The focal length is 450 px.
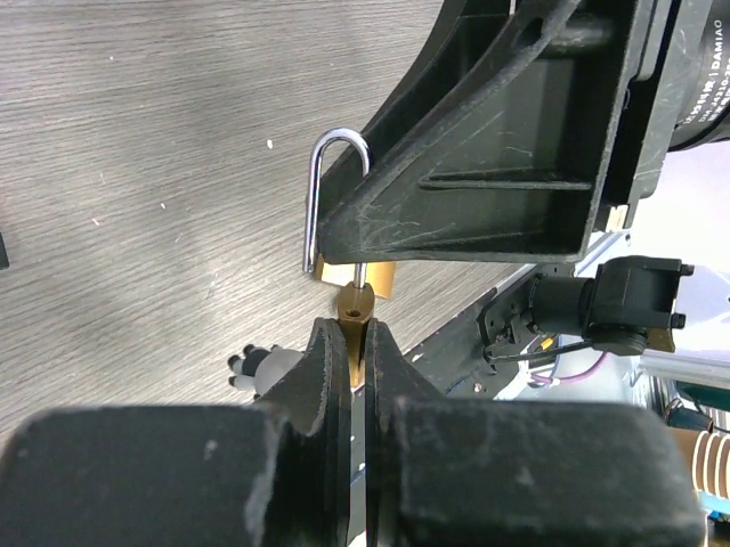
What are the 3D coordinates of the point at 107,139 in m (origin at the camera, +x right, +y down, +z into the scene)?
(-0.133, -0.070, 0.228)

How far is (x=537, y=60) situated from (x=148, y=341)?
8.95 inches

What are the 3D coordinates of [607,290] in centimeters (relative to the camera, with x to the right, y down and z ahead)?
(22.6, 1.3, 41.6)

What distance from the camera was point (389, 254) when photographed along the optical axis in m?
0.135

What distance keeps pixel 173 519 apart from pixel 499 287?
0.465m

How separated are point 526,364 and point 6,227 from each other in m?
0.475

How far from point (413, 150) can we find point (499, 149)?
2.5 cm

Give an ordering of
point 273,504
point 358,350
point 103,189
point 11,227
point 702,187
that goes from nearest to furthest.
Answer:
1. point 273,504
2. point 358,350
3. point 11,227
4. point 103,189
5. point 702,187

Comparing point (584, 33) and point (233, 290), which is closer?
point (584, 33)

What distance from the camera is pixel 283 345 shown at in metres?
0.300

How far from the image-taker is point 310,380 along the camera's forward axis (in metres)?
0.092

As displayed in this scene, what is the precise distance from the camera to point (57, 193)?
21.5 centimetres

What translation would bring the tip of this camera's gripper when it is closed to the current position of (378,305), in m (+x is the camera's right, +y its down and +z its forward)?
(0.013, 0.006, 0.206)

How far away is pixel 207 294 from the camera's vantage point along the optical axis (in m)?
0.265

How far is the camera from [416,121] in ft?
0.441

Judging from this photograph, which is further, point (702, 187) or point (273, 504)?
point (702, 187)

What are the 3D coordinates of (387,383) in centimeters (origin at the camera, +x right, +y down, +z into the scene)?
(0.4, 2.2, 9.0)

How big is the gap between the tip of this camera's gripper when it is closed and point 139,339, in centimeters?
15.1

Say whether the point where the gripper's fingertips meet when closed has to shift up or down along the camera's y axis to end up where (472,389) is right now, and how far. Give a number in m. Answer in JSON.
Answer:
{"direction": "down", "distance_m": 0.092}

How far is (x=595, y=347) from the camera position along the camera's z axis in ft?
1.407

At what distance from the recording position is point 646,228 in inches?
27.11

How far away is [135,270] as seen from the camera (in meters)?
0.238

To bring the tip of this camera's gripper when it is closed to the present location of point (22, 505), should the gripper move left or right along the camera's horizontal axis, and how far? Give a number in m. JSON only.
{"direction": "left", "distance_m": 0.019}

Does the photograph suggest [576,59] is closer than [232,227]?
Yes

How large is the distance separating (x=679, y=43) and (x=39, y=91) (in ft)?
0.838

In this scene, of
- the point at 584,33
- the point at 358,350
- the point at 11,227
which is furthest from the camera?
the point at 11,227

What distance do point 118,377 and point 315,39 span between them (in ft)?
0.822
